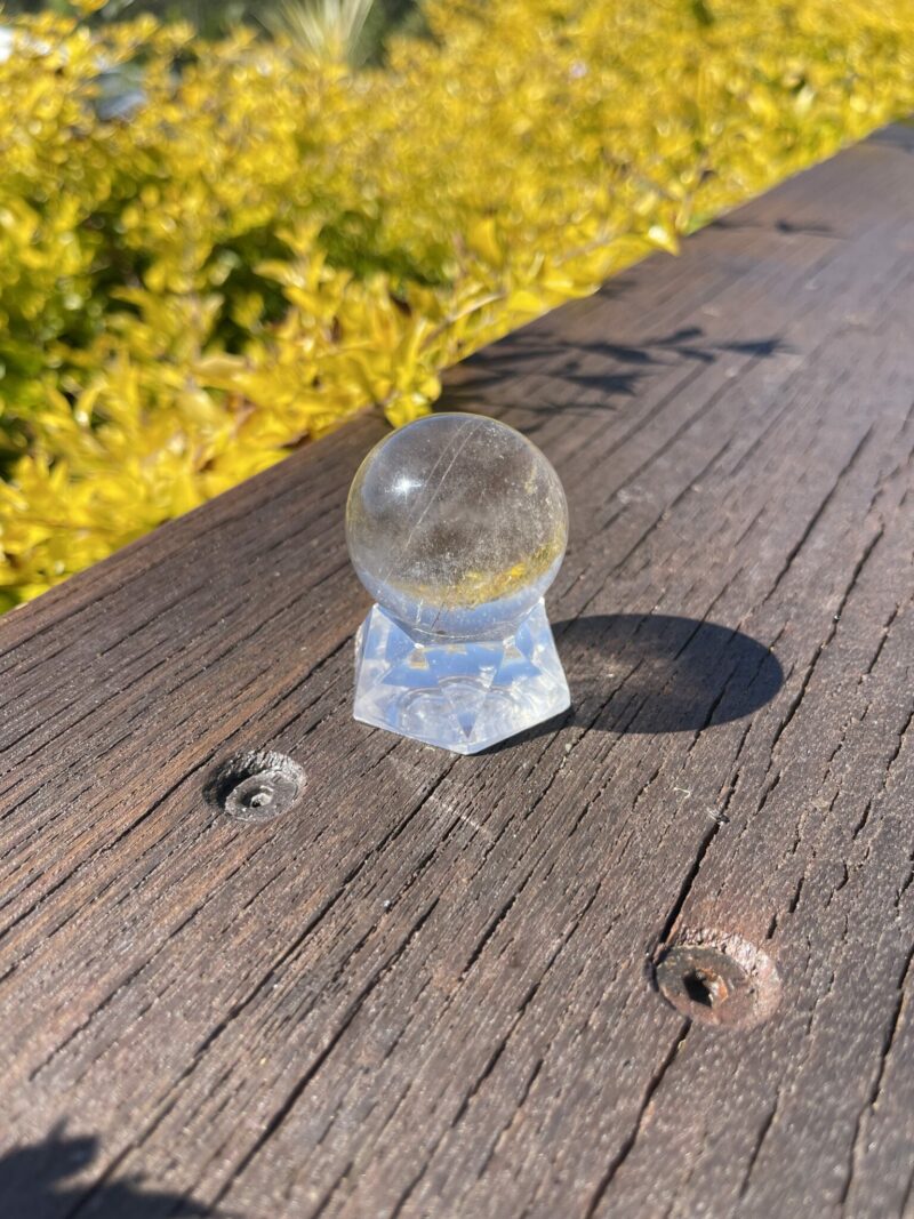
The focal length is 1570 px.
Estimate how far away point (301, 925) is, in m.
0.149
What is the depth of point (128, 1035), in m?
0.139
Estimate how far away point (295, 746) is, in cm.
17.0
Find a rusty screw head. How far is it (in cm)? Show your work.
Position in the image: (716, 979)
Endpoints: (656, 959), (778, 1000)
Size in the image = sqrt((778 - 656)**2 + (1000 - 959)**2) = 129 px
Actual size ~ 1.2 cm
Depth = focal length * actual size / size in the image = 1570 * 1.2 / 129 = 14.6 cm
